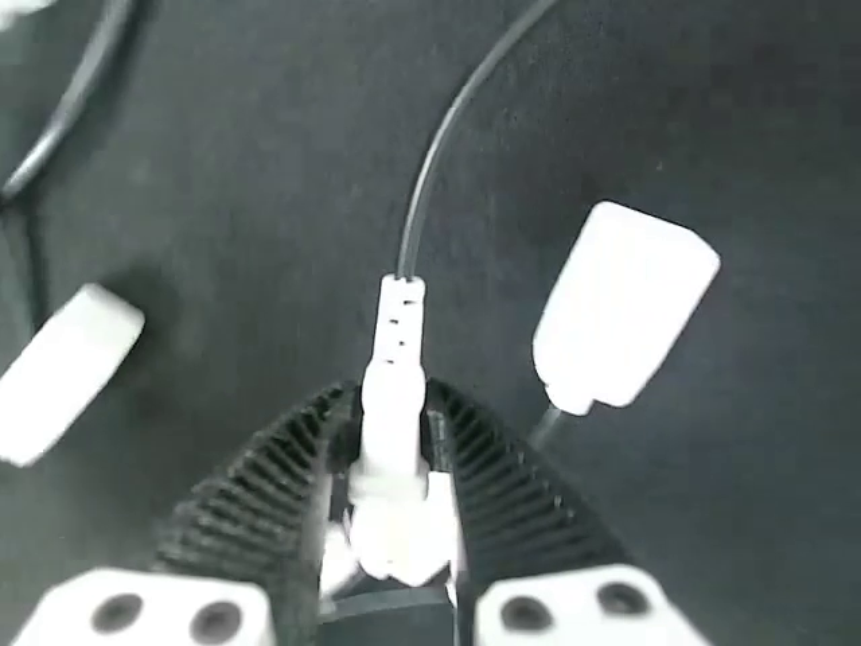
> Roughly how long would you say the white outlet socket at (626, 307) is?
6.0 centimeters
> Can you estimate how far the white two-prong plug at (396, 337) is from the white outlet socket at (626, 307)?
6.3 centimeters
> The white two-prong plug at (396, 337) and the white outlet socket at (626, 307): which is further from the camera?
The white outlet socket
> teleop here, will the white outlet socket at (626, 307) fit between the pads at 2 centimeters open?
No
